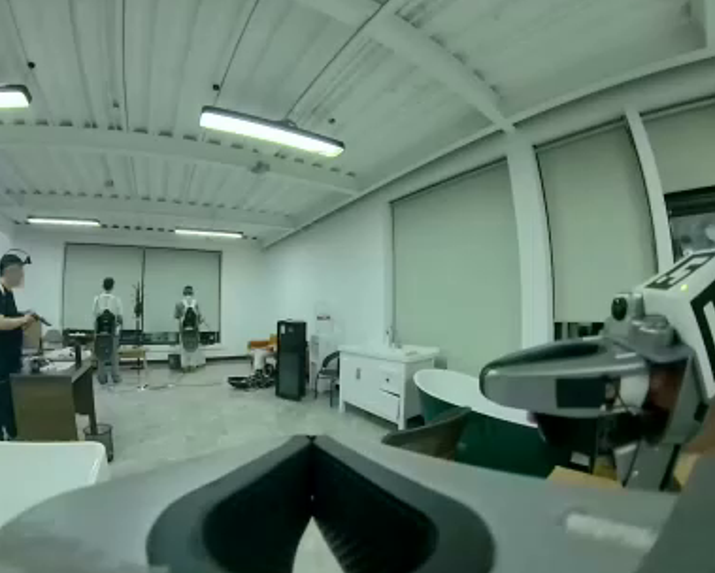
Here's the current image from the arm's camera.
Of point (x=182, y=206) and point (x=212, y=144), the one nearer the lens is point (x=212, y=144).
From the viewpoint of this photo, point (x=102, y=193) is 2.93 m away.
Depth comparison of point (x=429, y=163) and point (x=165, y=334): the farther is point (x=165, y=334).
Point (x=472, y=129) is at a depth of 2.27 m.
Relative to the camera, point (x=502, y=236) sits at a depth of 2.41 m.
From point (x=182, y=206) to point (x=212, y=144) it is 1.88 m.
